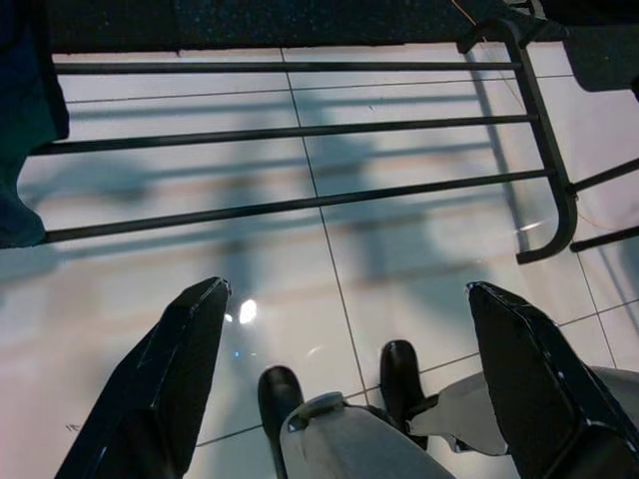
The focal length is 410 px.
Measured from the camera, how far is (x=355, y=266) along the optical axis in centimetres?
70.6

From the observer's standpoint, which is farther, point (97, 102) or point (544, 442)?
point (97, 102)

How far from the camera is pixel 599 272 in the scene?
0.856 m

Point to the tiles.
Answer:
(400, 259)

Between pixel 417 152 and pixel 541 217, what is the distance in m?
0.301

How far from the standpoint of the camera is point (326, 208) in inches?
28.50

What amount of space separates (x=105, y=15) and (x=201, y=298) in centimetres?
76.9

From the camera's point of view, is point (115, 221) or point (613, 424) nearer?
point (613, 424)

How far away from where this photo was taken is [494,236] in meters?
0.799

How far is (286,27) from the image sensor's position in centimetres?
77.0

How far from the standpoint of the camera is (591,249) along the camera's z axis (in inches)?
34.11

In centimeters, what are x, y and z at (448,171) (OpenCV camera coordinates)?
(25.6, -13.5, 81.2)

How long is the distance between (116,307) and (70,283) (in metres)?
0.073

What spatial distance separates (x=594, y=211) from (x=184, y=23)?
92.6cm

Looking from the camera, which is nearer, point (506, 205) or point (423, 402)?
point (423, 402)

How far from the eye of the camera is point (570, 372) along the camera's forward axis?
0.074m

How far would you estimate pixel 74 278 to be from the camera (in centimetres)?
58.8

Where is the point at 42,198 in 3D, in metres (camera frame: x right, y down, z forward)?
(-0.413, -0.060, 0.599)
